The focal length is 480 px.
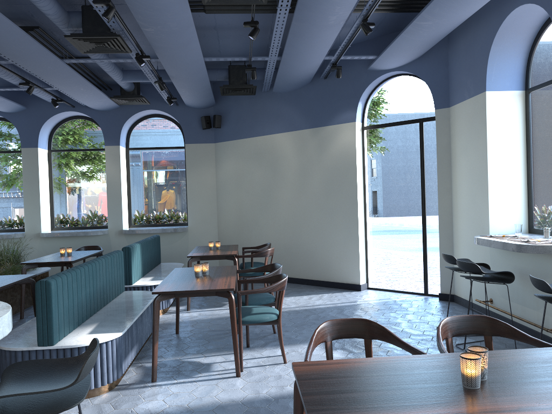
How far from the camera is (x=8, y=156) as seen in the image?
9910 millimetres

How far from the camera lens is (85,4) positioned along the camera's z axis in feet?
18.2

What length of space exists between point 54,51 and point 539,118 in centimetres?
685

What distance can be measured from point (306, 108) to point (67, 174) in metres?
5.32

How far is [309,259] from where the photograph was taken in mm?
8227

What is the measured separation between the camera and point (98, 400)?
368 cm

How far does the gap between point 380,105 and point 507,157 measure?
237cm

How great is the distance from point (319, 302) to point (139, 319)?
116 inches

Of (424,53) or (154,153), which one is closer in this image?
(424,53)

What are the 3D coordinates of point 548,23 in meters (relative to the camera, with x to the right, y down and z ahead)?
(2.94, -1.98, 5.16)

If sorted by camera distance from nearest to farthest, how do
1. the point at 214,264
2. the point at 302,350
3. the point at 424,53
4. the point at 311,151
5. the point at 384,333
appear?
the point at 384,333, the point at 302,350, the point at 424,53, the point at 311,151, the point at 214,264

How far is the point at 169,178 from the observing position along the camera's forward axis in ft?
33.3

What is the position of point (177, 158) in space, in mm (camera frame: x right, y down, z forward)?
(-2102, -1025, 10156)

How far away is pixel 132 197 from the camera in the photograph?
10.1 metres

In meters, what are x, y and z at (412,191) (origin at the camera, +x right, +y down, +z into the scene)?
(2.05, -0.23, 7.18)

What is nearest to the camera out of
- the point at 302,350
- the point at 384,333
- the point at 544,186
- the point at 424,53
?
the point at 384,333

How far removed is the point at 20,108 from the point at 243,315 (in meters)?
7.43

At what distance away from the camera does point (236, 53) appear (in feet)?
25.6

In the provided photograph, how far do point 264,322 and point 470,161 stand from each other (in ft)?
11.4

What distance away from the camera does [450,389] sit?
1.82 meters

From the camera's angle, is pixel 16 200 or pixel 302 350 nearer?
pixel 302 350

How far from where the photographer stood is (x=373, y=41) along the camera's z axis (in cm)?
729
